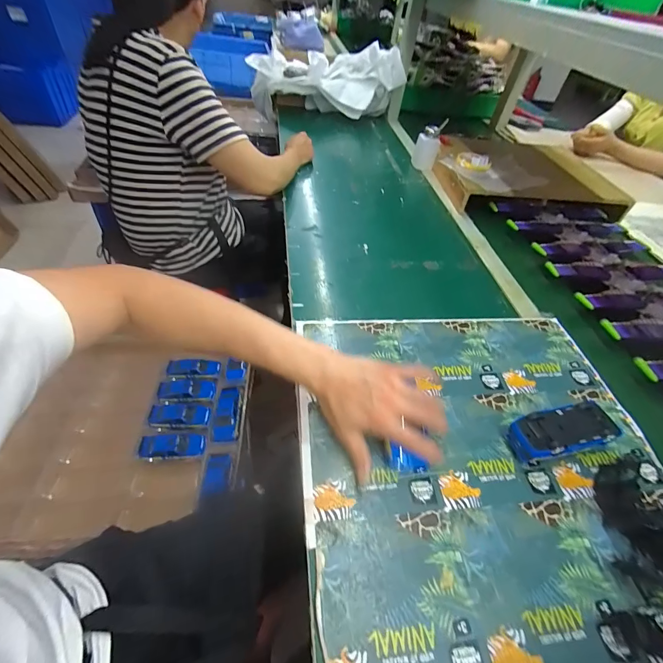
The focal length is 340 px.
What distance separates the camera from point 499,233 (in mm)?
831

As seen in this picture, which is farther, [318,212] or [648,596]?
[318,212]

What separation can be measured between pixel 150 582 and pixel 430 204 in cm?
89.9

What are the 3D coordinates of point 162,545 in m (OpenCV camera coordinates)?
(-0.235, 0.297, 0.475)

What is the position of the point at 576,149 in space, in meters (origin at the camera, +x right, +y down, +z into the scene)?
(0.899, -0.667, 1.255)

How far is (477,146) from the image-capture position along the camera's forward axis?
3.174 feet

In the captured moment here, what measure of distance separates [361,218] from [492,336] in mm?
411

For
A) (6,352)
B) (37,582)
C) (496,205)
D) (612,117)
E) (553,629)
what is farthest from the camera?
(612,117)

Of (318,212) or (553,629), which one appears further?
(318,212)

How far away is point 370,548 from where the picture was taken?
345 mm

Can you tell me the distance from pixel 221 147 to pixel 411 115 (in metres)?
1.113

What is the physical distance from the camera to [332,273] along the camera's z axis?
0.641m

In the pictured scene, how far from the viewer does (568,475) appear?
415 mm

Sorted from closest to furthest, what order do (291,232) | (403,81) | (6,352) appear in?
(6,352)
(291,232)
(403,81)

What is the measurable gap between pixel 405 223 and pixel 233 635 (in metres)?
0.801

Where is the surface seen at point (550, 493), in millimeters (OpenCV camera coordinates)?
(256, 189, 400)

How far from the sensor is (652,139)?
128.7 cm

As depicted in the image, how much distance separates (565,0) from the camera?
31.18 inches

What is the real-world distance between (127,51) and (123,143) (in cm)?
15.5

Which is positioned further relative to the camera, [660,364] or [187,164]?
[187,164]

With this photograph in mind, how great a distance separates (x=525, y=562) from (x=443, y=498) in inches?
3.69

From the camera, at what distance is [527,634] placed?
1.022 ft

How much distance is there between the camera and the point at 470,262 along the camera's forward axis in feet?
2.352
